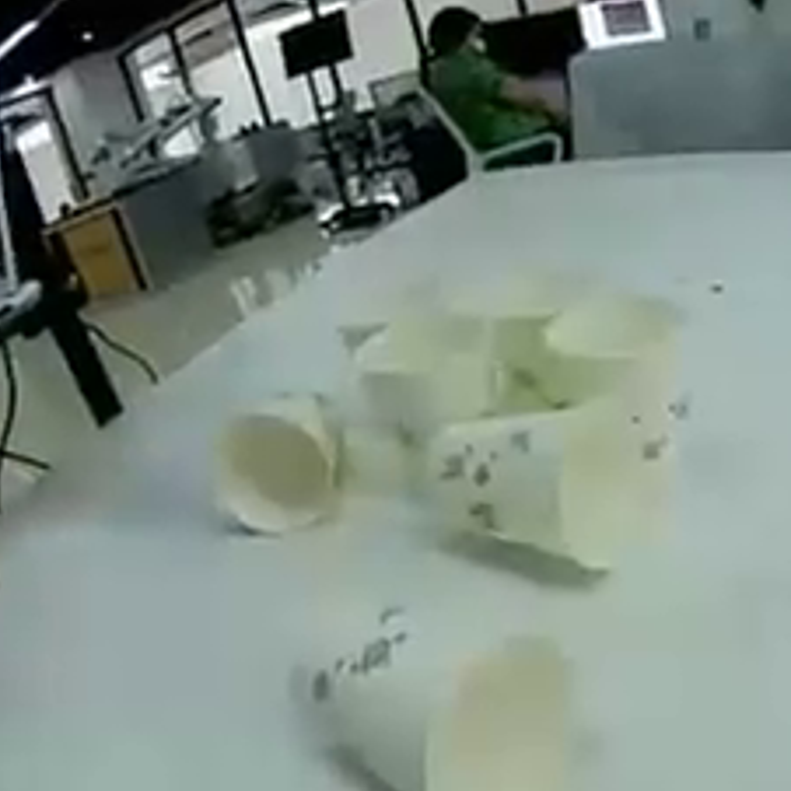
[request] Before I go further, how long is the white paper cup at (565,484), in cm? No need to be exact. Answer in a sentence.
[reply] Based on the photo, the length of the white paper cup at (565,484) is estimated at 12 centimeters.
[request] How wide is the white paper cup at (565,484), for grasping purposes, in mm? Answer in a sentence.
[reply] The real width of the white paper cup at (565,484) is roughly 58 millimeters.
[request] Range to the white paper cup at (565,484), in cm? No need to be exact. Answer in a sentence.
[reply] The white paper cup at (565,484) appears at a camera distance of 29 centimeters.
